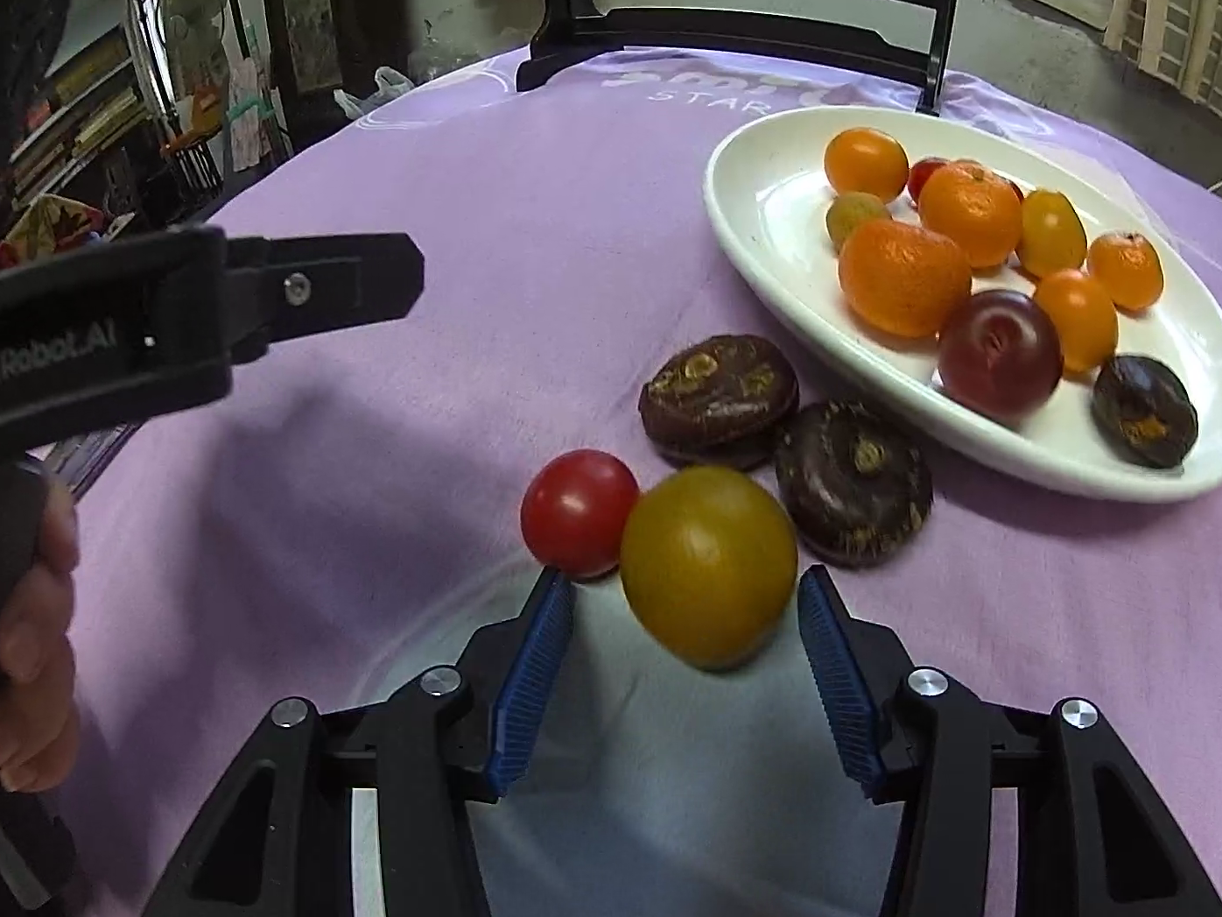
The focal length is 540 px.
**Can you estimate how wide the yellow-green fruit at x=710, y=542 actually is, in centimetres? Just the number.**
3.7

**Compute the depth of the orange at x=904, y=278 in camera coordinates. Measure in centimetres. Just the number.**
14.9

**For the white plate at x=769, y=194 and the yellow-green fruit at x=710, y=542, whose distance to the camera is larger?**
white plate

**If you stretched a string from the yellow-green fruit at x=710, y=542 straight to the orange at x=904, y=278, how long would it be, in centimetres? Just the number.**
10.4

